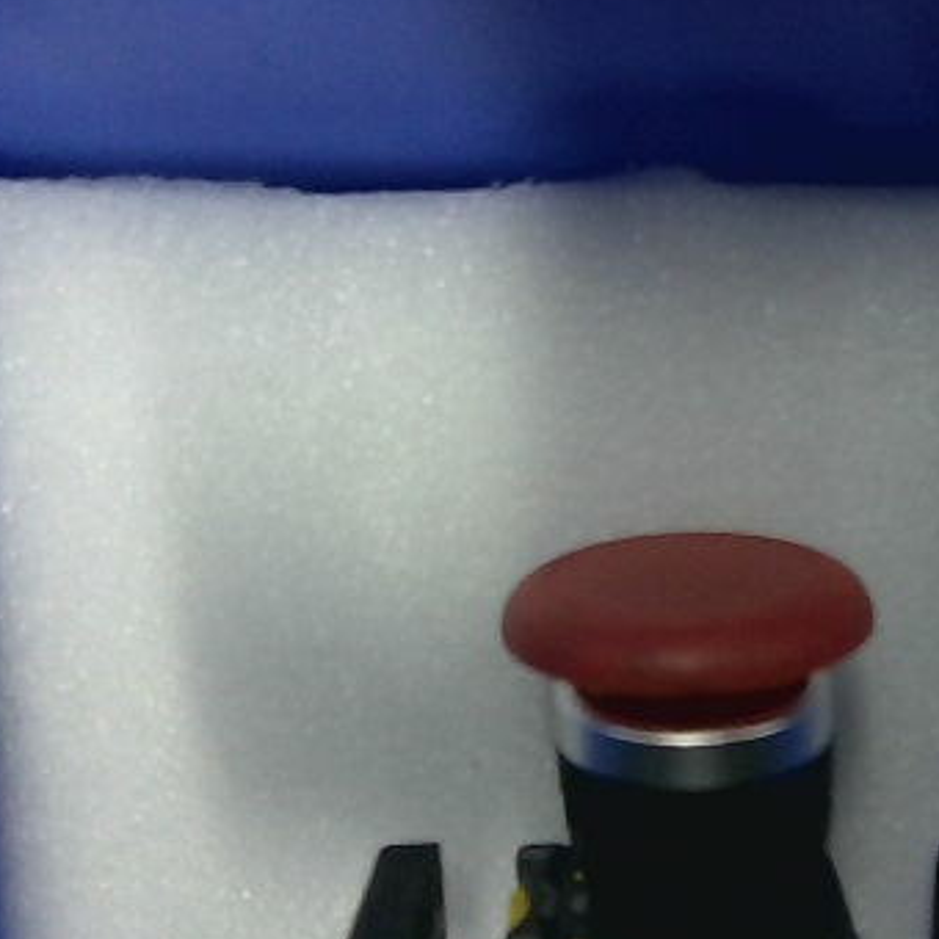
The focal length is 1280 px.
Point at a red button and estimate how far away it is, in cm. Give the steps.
Pixel: (669, 628)
Edge pixels: (504, 629), (868, 629)
Size in pixels = 868 - 504 = 364 px
Physical size: about 3.6 cm
Depth = focal length * physical size / size in pixels = 1280 * 3.6 / 364 = 12.7 cm
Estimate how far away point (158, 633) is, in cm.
15.7
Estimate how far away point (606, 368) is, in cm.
15.2
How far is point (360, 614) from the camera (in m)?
0.157
